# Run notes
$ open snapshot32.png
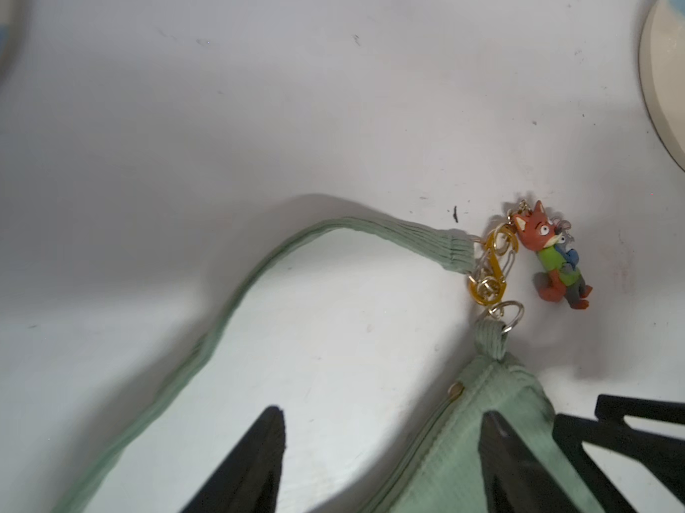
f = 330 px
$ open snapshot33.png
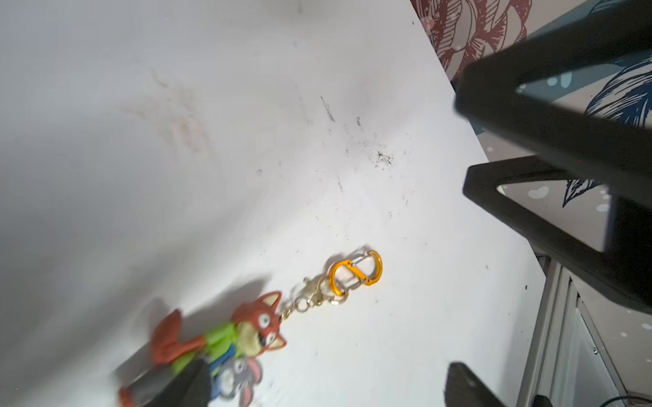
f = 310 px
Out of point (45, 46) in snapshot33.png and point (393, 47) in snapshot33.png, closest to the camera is point (45, 46) in snapshot33.png.
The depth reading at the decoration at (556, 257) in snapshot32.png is 21.6 cm.
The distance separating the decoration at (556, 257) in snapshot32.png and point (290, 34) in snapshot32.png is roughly 22.3 cm.
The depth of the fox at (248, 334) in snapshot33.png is 15.8 cm.
